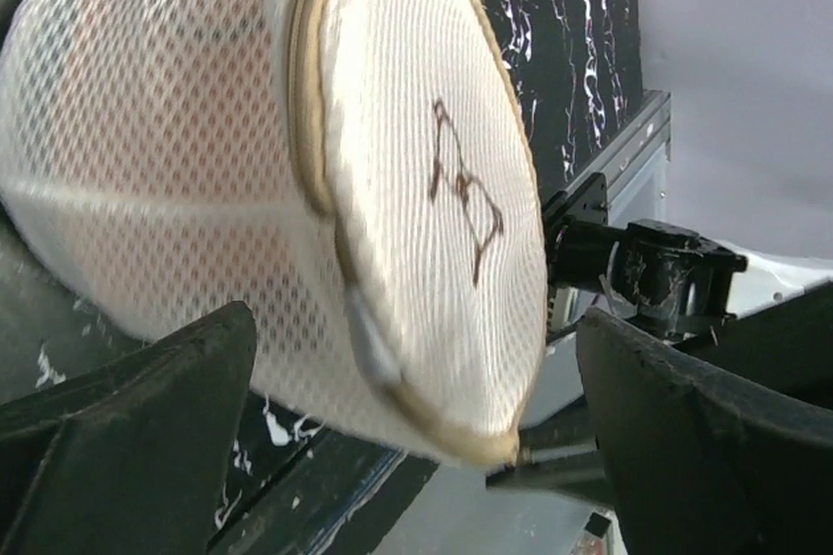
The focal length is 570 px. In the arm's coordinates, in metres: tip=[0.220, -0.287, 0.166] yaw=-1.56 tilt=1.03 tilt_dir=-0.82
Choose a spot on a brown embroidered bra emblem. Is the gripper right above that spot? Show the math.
Brown embroidered bra emblem: at (462, 180)
Spot straight below the gripper: (413, 310)
Gap right in the image ≈ 0.036 m
Gap up in the image ≈ 0.029 m
Image right, in the arm's axes = (cos(yaw), sin(yaw)) = (cos(-1.56), sin(-1.56)) = (0.011, -1.000)
Image up, in the arm's axes = (-sin(yaw), cos(yaw)) = (1.000, 0.011)
Move = gap right × image right + gap up × image up = 0.036 × (0.011, -1.000) + 0.029 × (1.000, 0.011) = (0.029, -0.036) m
Goal = tip + move = (0.220, -0.287) + (0.029, -0.036) = (0.249, -0.323) m
Distance to move = √(0.029² + (-0.036)²) = 0.046 m
Lined up (within 0.02 m)? 0.046 ≥ 0.02, so no
